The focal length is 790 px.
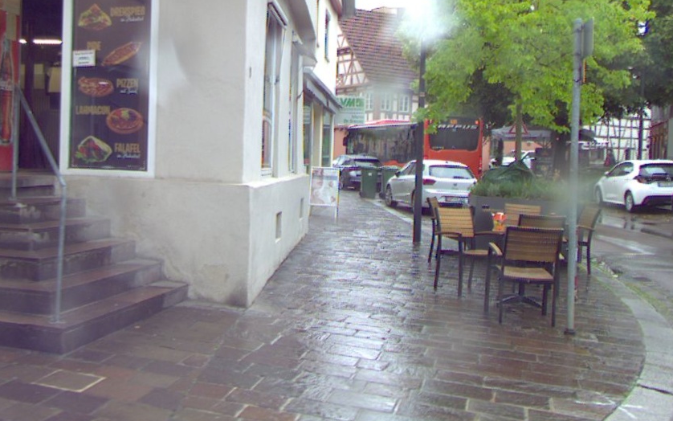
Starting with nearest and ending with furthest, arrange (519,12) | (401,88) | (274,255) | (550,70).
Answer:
1. (274,255)
2. (519,12)
3. (550,70)
4. (401,88)

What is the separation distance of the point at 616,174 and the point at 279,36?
692 inches

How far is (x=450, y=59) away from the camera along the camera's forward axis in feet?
38.4

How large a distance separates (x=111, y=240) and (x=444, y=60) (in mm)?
6724

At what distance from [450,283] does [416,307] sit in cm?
172

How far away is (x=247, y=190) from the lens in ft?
24.1

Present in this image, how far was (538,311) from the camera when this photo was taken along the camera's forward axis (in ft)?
30.0

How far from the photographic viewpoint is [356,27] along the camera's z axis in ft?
175

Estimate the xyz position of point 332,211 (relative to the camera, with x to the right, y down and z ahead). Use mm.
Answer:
(-153, 23, 18955)

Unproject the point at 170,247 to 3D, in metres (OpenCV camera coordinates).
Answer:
(-1.59, 0.34, 7.43)

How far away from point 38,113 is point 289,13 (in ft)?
13.2

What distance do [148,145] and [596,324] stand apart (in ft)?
14.4

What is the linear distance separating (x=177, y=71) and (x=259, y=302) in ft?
7.35

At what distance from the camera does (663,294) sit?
1016 centimetres

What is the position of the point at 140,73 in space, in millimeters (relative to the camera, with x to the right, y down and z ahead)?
(-1903, -1281, 7457)

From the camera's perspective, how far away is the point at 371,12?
5546 centimetres

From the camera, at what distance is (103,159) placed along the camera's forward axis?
756 cm

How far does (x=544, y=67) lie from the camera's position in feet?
40.0

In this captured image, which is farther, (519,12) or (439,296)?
(519,12)

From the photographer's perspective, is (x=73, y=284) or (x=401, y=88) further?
(x=401, y=88)

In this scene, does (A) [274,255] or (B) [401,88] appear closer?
(A) [274,255]

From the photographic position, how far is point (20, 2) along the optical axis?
33.7 ft

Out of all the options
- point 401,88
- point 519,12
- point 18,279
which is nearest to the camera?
point 18,279
